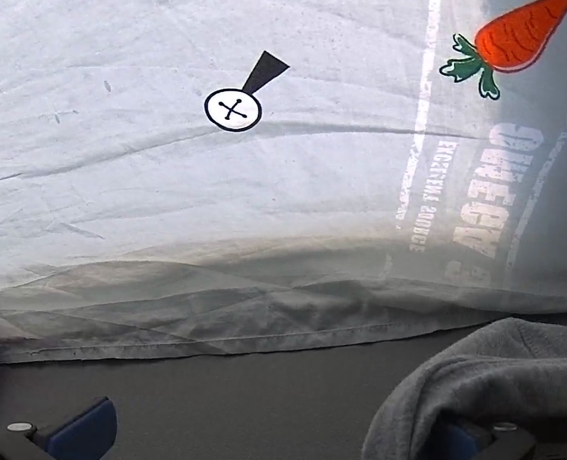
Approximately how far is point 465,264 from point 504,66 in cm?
12.6

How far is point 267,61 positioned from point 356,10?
0.157 ft

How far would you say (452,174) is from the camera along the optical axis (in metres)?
0.23

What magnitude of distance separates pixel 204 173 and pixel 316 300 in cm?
10.5

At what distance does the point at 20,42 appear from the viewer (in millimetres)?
190

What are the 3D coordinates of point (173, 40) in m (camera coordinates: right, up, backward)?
(-0.050, 0.091, -0.191)

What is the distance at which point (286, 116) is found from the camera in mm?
217

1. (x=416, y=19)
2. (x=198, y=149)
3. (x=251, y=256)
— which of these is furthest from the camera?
(x=251, y=256)

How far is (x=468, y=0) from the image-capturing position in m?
0.16

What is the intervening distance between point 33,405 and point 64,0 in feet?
0.98

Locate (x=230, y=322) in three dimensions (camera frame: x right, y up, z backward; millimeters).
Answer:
(-36, -61, -291)

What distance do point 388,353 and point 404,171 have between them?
0.350 feet

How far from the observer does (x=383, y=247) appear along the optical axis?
273mm

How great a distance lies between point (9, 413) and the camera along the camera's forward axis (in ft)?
0.97

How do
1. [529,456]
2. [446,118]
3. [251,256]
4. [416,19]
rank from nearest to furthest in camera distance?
[529,456] → [416,19] → [446,118] → [251,256]

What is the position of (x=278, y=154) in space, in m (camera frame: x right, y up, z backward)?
(-0.002, 0.040, -0.234)

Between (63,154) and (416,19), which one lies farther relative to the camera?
(63,154)

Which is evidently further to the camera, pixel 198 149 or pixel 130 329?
pixel 130 329

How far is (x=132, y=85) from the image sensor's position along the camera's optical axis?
20.9 cm

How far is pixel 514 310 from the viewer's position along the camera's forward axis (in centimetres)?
23.8

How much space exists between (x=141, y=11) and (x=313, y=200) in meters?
0.14

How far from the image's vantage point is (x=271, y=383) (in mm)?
258
